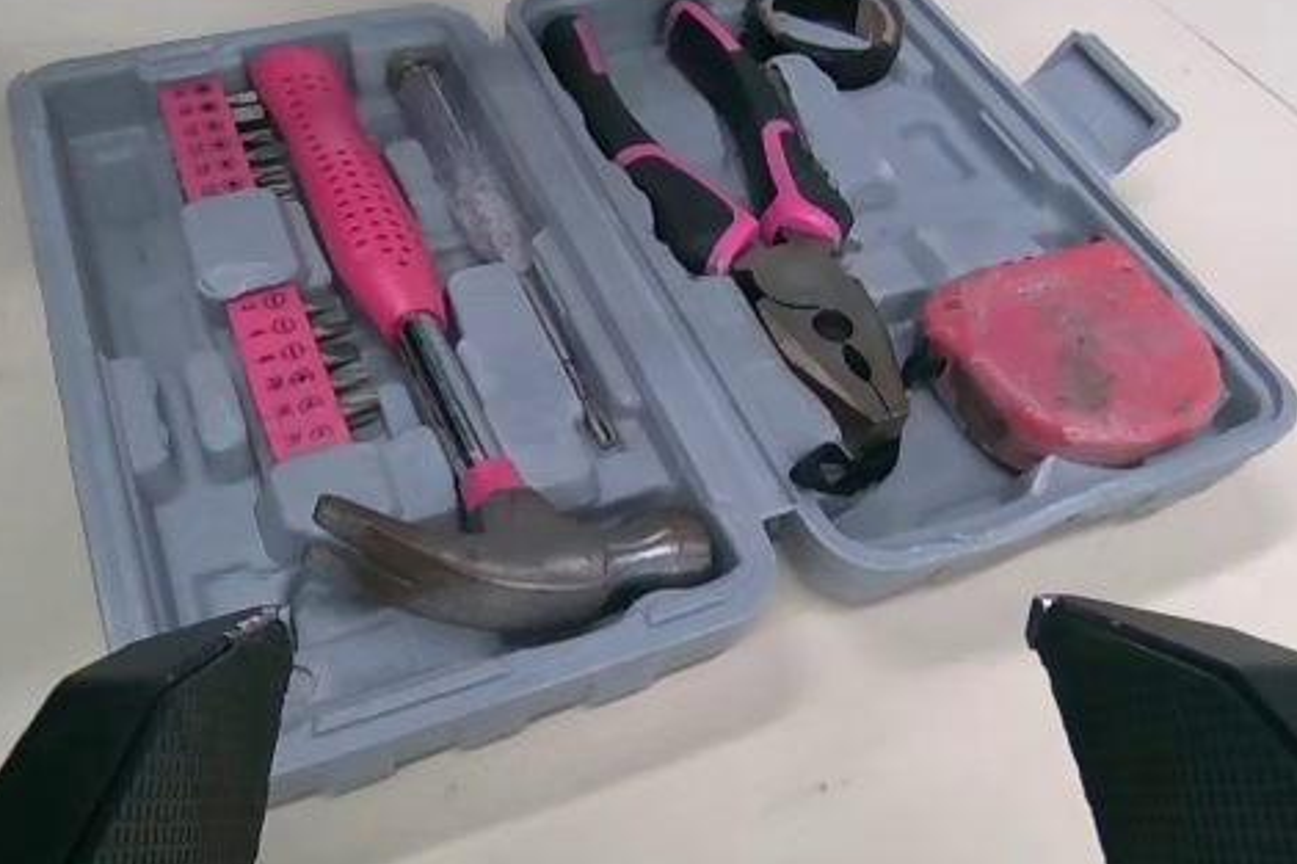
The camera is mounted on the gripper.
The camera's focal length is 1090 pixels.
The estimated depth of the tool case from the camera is 0.282 metres.
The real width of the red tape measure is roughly 0.061 metres.
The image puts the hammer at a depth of 0.198 metres.
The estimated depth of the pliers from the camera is 0.265 metres.
